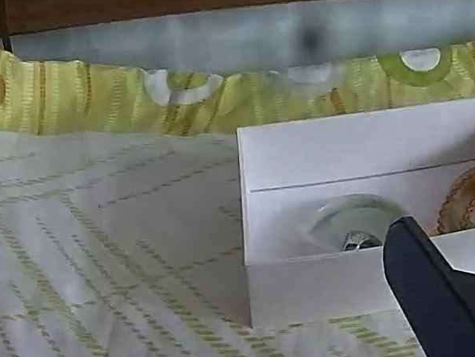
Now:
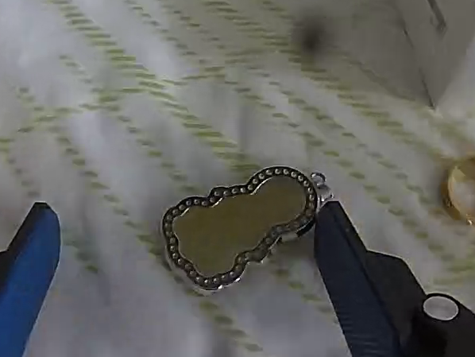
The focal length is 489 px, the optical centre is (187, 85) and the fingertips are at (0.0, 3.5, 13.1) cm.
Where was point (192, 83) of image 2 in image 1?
[87, 306]
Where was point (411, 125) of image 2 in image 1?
[229, 339]
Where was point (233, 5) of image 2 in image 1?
[127, 252]
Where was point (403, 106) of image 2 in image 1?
[226, 327]
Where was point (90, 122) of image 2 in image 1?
[20, 326]
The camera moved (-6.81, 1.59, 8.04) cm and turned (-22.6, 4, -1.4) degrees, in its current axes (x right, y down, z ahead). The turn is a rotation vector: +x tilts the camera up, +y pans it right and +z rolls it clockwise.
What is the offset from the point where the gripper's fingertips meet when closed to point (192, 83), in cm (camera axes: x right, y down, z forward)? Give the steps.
Match in image 1: (87, 306)
Lens distortion: too large to triangulate
Estimated depth ≈ 15.8 cm
Right of the camera = (x - centre x) × depth / focal length = (192 - 187) × 15.8 / 489 = 0.2 cm
Down from the camera = (y - centre y) × depth / focal length = (83 - 85) × 15.8 / 489 = -0.1 cm
Offset = (right, down, depth) - fingertips = (0.2, -0.1, 15.8) - (0.0, 3.5, 13.1) = (0.2, -3.6, 2.7) cm
Between the fingers? no
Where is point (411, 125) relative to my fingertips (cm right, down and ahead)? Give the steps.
Match in image 1: (229, 339)
Lens distortion: large, but it mostly cancels out here
Without the rotation = (229, 339) rotated by (22.6, -4, 1.4) degrees = (188, 126)
Shift in x = 188 - 411 = -223 px
Pixels from centre = 188 - 187 = 1 px
Depth = (focal length × move right - pixels from centre × move ahead) / shift = (489 × (-6.81) - 1 × 8.04) / (-223) = (-3330.09 - 8.04) / (-223) = -3338.13 / (-223) = 15.0 cm
Right of the camera ≈ 7.5 cm
Down from the camera ≈ 1.3 cm
Offset = (right, down, depth) - fingertips = (7.5, 1.3, 15.0) - (0.0, 3.5, 13.1) = (7.5, -2.2, 1.9) cm
Between the fingers? no
